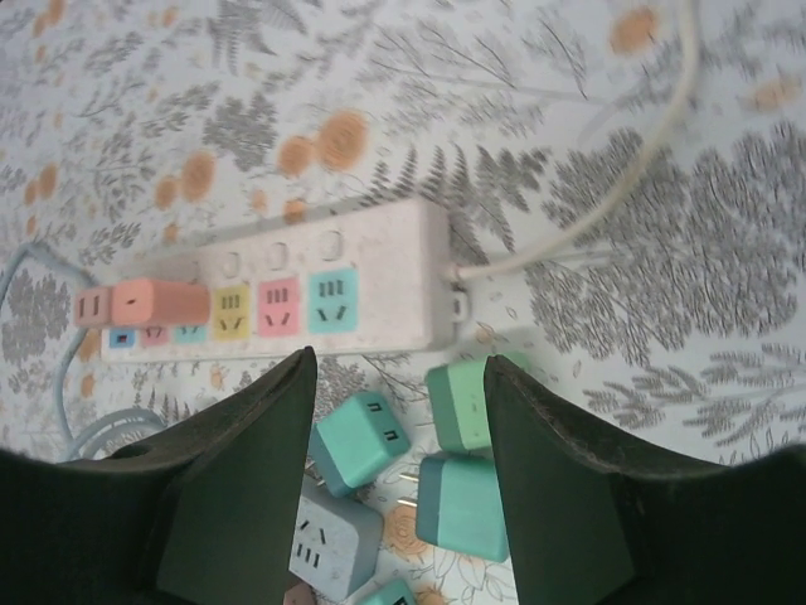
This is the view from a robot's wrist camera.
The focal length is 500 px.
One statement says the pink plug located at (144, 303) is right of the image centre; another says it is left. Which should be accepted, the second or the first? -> the second
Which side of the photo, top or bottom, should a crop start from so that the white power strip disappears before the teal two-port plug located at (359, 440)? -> top
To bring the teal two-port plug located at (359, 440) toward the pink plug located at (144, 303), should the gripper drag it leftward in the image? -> yes
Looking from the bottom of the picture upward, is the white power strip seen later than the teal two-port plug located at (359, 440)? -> yes
